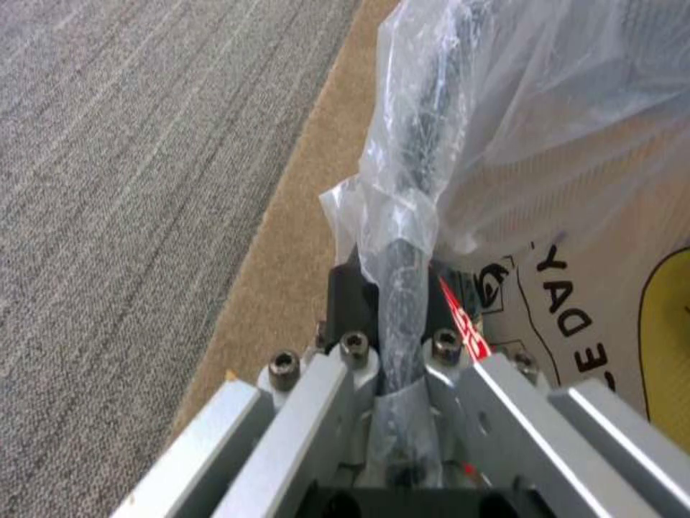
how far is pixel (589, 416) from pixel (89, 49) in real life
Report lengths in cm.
Approximately 69.3 cm
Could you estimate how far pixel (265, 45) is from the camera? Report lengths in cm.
Approximately 61.0 cm
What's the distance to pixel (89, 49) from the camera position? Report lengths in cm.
Approximately 53.3 cm
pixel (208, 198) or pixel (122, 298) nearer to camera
Pixel (122, 298)
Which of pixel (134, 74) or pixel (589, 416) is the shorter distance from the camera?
Pixel (589, 416)
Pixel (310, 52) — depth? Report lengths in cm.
Approximately 62.3 cm
